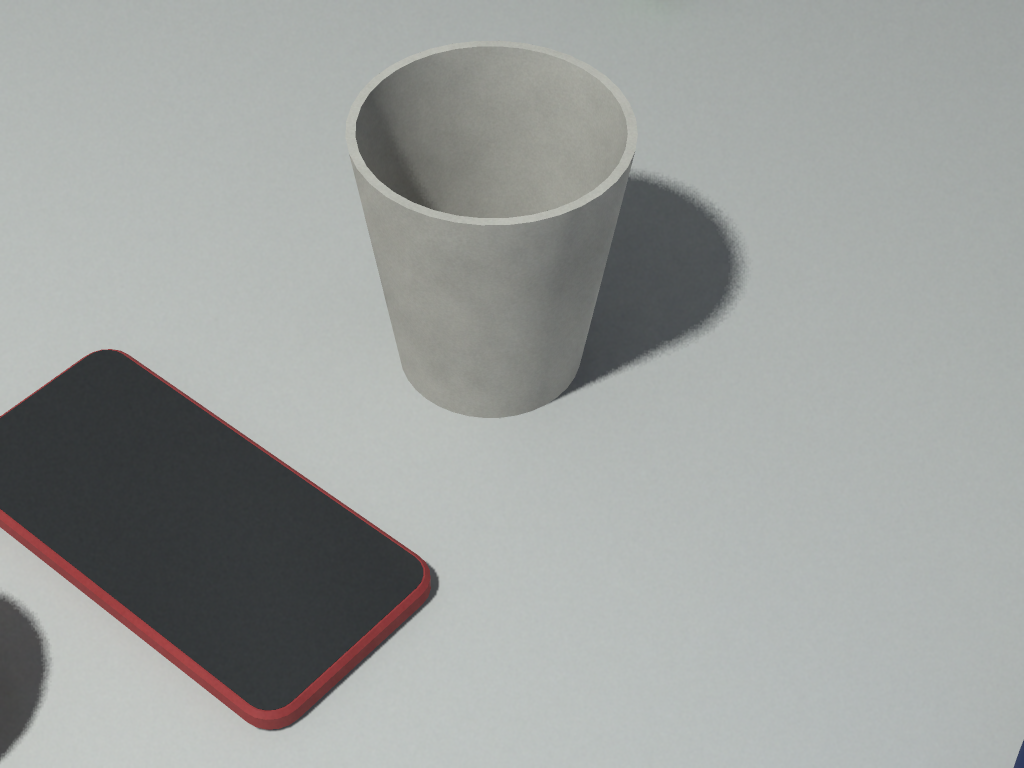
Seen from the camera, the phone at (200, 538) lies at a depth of 54.5 centimetres.
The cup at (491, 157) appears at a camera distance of 59.6 centimetres.
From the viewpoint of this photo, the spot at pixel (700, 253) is 64.7 centimetres away.
